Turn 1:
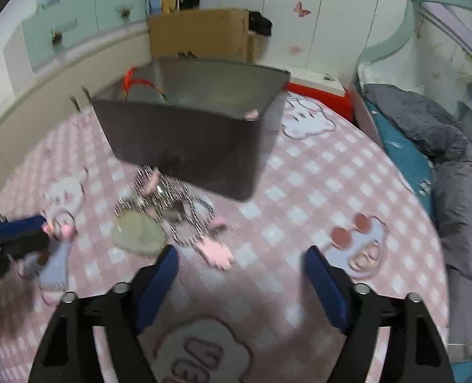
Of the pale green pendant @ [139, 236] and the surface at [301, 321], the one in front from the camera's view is the surface at [301, 321].
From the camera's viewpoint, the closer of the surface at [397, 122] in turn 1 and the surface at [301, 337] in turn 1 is the surface at [301, 337] in turn 1.
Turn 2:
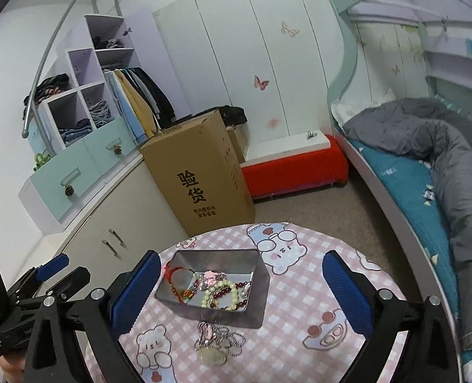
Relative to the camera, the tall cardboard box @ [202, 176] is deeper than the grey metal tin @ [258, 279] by 874 millimeters.
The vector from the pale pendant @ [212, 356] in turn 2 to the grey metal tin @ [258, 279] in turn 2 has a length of 130 millimeters.
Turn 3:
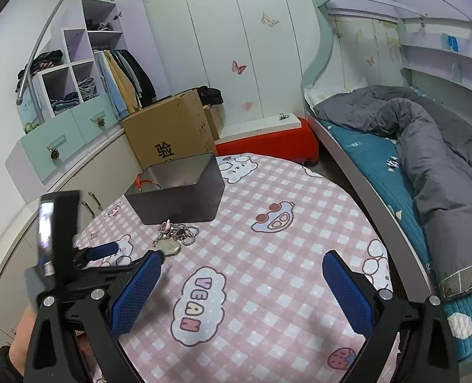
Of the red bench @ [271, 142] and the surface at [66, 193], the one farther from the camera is the red bench @ [271, 142].
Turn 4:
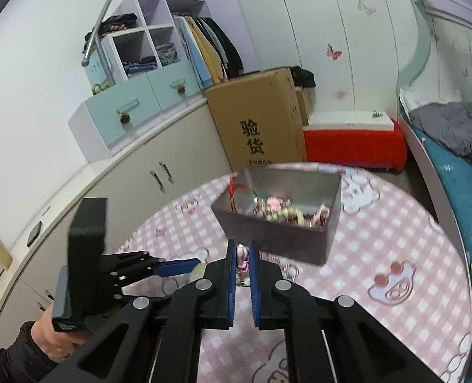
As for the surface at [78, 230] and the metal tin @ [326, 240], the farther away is the metal tin @ [326, 240].
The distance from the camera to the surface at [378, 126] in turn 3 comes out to 880 millimeters.
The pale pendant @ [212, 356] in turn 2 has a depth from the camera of 203 millimeters.
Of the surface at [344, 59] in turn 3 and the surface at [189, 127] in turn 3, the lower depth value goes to the surface at [189, 127] in turn 3.
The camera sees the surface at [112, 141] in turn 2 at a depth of 999 millimeters.
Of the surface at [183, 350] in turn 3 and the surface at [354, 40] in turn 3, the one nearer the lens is the surface at [183, 350] in turn 3.
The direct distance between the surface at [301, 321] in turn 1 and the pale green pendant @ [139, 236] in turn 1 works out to 115 millimeters.
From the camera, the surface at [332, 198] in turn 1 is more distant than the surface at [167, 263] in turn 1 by 53 millimeters.
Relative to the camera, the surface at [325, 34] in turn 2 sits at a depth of 1080 millimeters.
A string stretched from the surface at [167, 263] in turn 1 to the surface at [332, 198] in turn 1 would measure 129 millimeters.
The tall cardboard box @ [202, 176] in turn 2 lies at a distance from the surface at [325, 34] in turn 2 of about 1406 millimeters.
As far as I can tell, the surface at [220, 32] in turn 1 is 695 millimeters from the camera.
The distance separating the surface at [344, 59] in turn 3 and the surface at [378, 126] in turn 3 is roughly 894 millimeters.
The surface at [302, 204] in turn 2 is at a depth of 1451 millimeters.
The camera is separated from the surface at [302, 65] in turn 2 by 1270 millimeters.
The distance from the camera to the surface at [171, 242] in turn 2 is 1238 millimeters.
